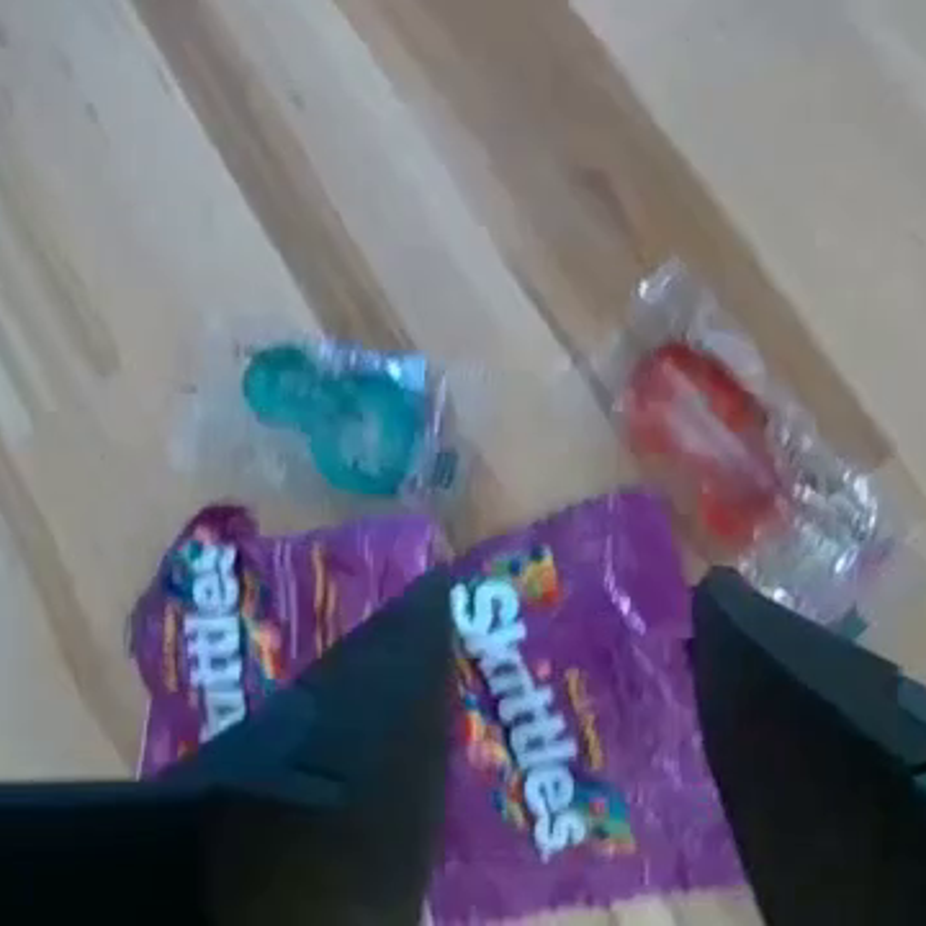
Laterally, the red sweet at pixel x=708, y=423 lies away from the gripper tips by 34 mm to the right.
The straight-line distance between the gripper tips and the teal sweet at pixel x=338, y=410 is 98 mm.
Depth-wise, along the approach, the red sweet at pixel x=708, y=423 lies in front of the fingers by 73 mm.
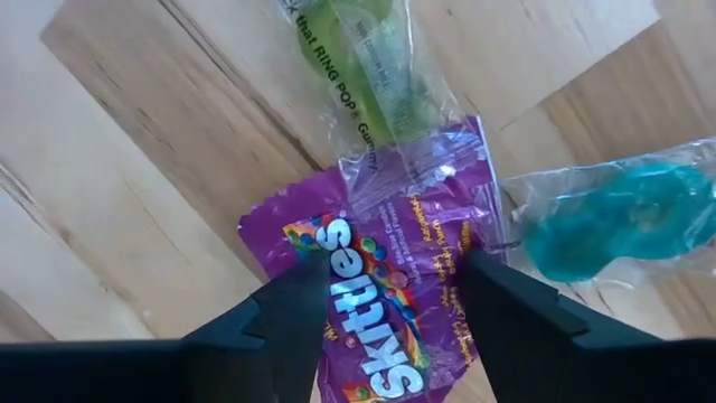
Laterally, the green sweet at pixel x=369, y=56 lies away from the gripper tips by 9 mm to the left.
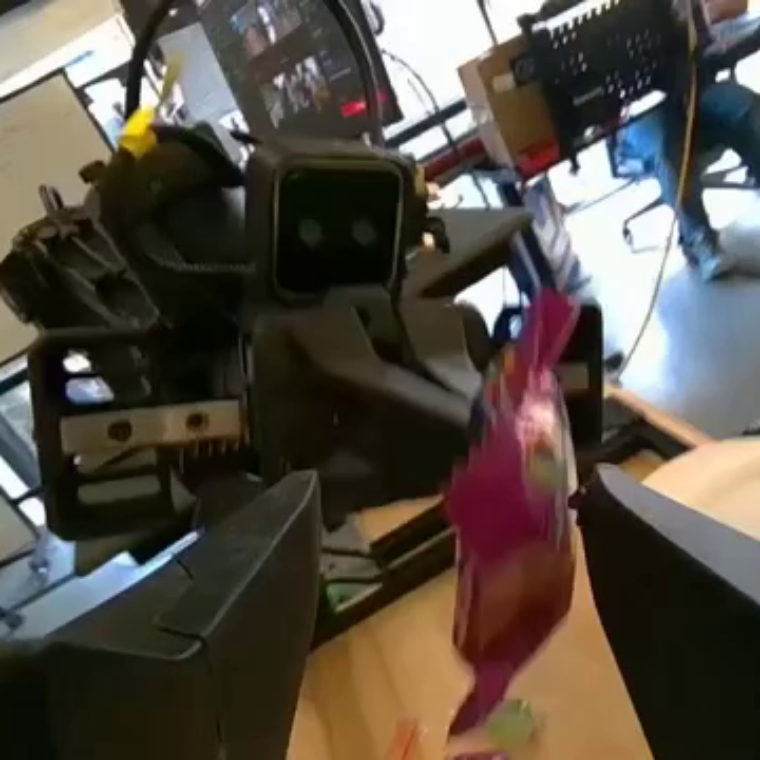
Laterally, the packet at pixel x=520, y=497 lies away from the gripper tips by 9 mm to the right.
